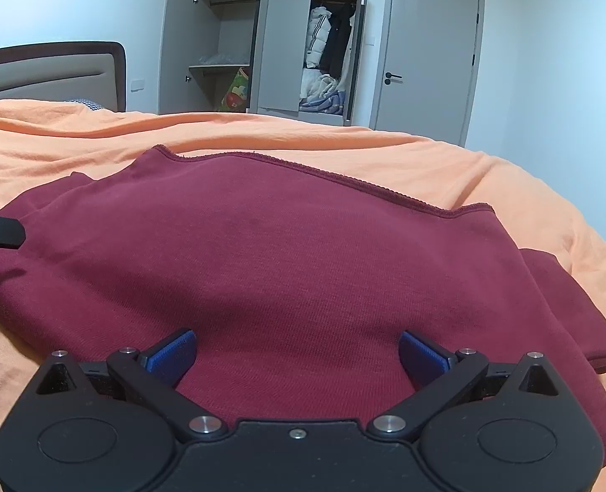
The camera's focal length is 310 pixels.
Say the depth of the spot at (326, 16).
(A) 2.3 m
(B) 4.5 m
(A) 2.3 m

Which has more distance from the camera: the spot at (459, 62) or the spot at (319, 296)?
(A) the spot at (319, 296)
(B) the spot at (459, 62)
(B) the spot at (459, 62)

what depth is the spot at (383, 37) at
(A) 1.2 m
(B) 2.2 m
(B) 2.2 m

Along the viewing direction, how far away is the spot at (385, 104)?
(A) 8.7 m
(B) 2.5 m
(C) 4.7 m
(B) 2.5 m

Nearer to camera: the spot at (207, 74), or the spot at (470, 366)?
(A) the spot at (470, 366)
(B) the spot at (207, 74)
(A) the spot at (470, 366)

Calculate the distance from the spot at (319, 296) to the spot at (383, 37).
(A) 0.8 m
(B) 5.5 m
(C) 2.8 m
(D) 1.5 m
(C) 2.8 m

